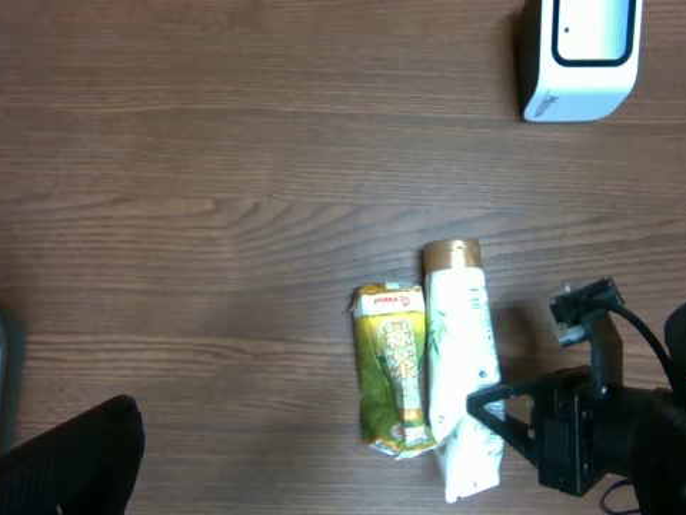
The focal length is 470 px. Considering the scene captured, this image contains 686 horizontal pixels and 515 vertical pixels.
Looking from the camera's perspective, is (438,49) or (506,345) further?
(438,49)

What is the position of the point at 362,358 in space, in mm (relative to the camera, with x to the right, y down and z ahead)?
(17, 83, 384)

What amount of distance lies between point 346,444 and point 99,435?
13.38 inches

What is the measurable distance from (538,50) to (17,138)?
467mm

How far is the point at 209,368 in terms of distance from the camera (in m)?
0.41

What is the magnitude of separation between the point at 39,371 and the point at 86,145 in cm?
20.0

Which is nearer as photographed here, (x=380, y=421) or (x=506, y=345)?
(x=380, y=421)

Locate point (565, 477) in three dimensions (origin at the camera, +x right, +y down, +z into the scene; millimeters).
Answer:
(141, 139, 282)

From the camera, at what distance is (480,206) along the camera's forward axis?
16.76 inches

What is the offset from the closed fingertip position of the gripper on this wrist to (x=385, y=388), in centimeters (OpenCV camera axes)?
(2.7, 6.9, 27.1)

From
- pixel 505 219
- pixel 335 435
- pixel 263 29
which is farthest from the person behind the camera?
pixel 263 29

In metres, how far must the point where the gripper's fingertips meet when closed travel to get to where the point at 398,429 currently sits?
0.28

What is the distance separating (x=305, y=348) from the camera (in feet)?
1.34

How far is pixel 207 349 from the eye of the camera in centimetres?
40.8

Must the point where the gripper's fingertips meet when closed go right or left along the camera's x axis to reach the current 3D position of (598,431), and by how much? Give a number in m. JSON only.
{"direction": "right", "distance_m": 0.154}

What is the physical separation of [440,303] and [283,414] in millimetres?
163

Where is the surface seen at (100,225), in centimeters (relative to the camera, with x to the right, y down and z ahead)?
(-21.2, -2.8, 42.4)

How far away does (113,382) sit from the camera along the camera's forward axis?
404 mm

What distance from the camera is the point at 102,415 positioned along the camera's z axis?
0.09 meters

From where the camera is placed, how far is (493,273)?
41.6 cm

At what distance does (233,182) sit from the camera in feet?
1.41

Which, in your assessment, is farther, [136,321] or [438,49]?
[438,49]

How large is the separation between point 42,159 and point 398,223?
0.32 m

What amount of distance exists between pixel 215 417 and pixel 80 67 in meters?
0.34

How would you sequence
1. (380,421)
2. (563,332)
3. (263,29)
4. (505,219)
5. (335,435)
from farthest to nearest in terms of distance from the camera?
1. (263,29)
2. (505,219)
3. (335,435)
4. (380,421)
5. (563,332)

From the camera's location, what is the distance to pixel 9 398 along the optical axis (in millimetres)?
403

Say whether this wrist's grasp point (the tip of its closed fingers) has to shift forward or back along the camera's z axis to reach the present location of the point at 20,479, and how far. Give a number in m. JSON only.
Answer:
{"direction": "back", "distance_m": 0.027}
